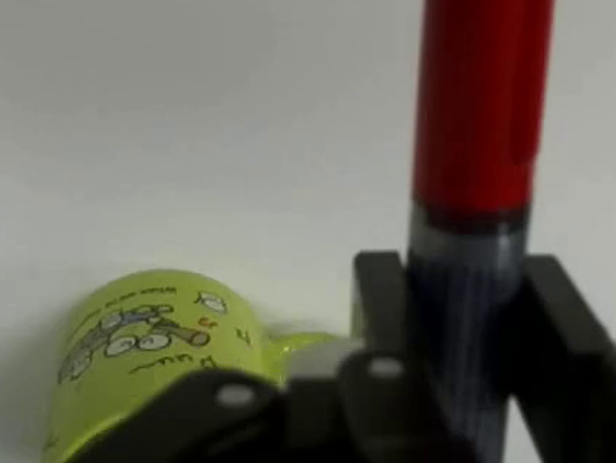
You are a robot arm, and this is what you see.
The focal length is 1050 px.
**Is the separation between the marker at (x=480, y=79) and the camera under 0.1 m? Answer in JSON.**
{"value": false}

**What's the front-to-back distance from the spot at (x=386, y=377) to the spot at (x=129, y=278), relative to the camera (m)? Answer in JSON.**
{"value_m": 0.271}

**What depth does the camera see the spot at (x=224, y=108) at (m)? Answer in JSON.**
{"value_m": 0.379}

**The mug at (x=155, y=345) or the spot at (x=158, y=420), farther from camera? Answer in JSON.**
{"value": "mug at (x=155, y=345)"}

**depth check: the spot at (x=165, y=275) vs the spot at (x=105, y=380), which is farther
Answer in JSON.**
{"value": "spot at (x=165, y=275)"}

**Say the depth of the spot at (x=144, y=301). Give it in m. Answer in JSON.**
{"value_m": 0.377}

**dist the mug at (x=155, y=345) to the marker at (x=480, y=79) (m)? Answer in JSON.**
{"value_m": 0.230}

